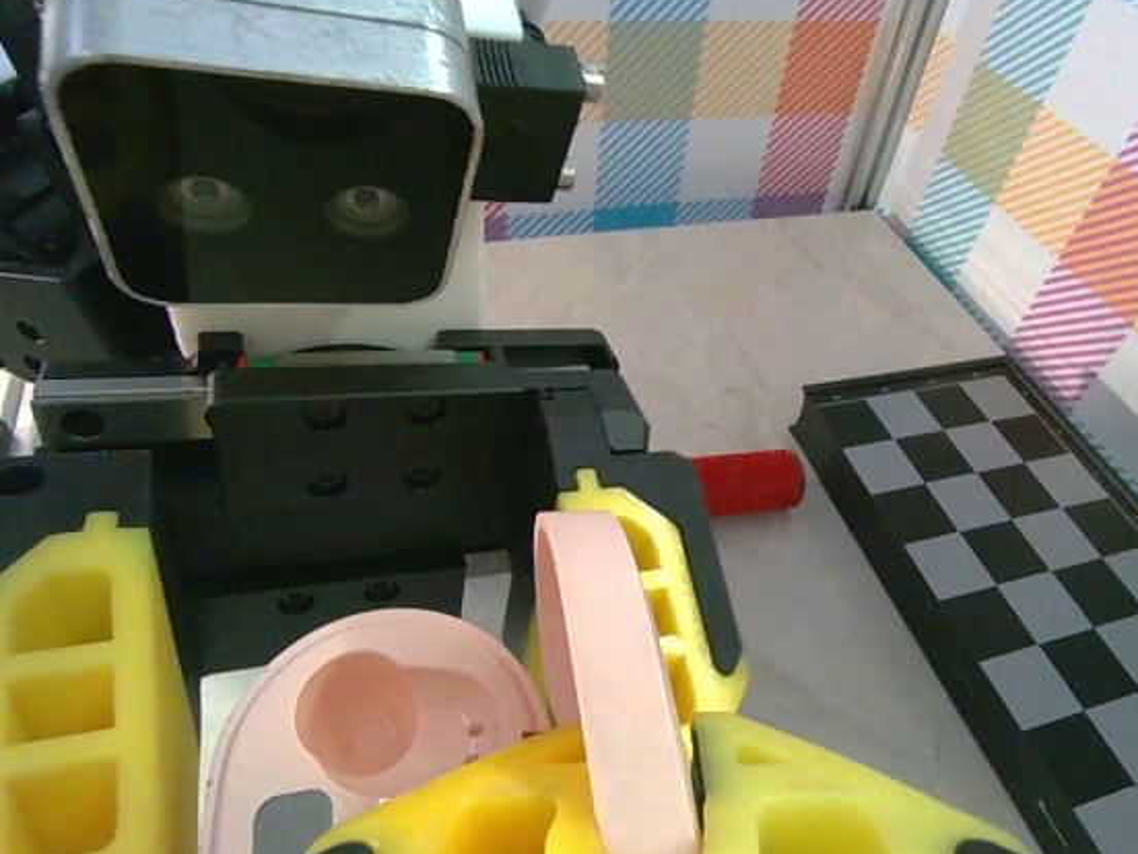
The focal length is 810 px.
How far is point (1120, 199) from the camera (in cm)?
59.4
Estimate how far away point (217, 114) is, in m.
0.079
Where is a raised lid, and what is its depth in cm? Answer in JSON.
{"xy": [619, 718], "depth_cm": 6.9}
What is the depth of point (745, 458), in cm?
51.8
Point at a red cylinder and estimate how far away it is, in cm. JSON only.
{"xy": [743, 481], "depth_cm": 50.9}
